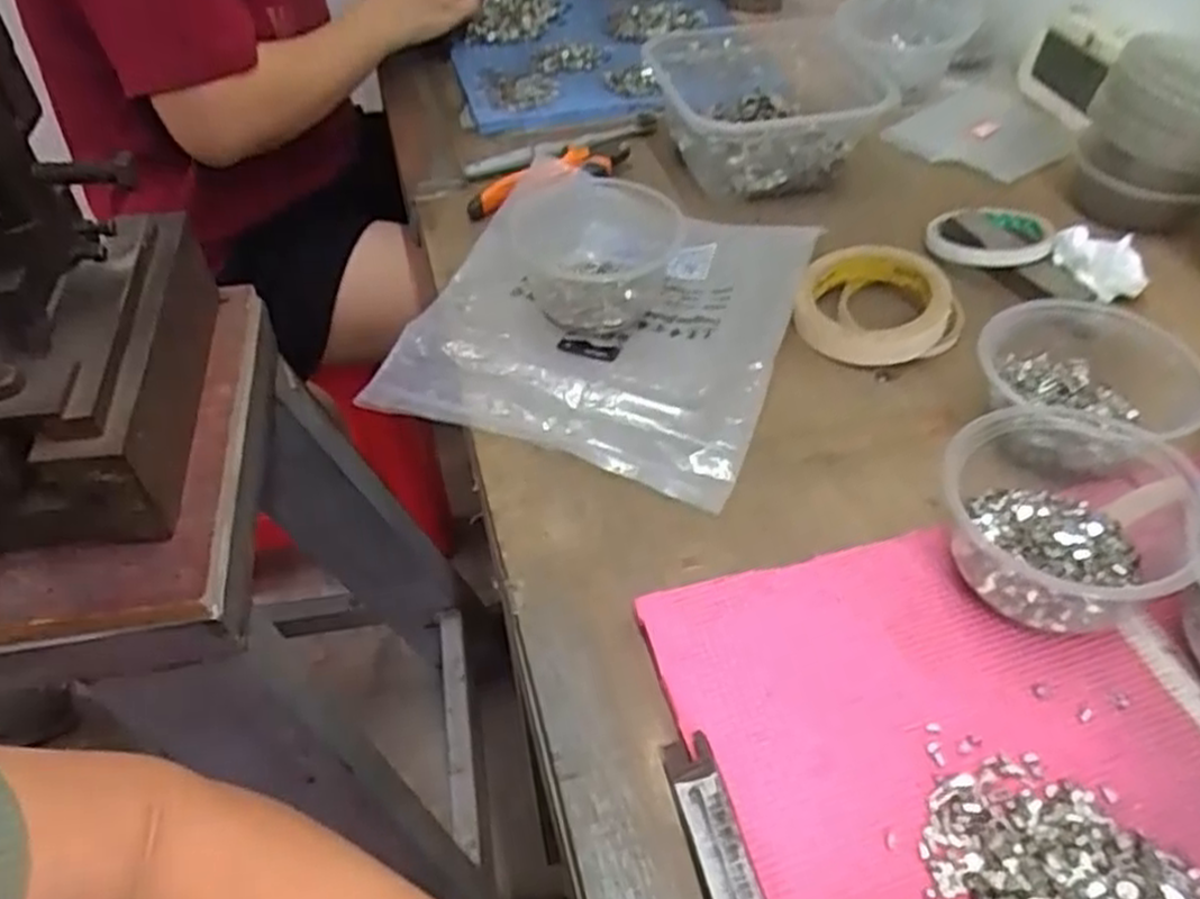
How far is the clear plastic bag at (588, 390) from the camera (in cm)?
58.4
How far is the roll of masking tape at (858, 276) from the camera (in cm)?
57.8
